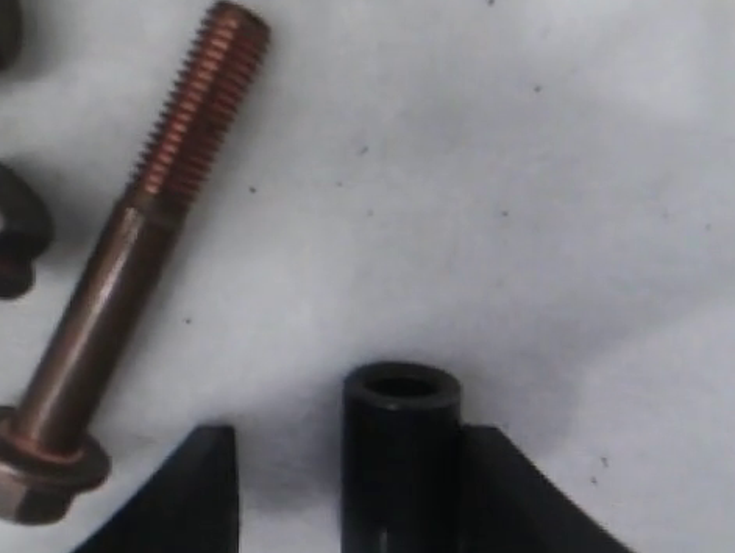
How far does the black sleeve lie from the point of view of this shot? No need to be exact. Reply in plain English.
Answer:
The image puts the black sleeve at a depth of 104 millimetres.
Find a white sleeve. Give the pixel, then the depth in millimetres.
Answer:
I don't see any white sleeve in this image.
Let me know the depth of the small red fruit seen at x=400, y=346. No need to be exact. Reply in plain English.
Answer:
This image doesn't seem to have a small red fruit in it.
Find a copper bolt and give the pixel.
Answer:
x=105, y=310
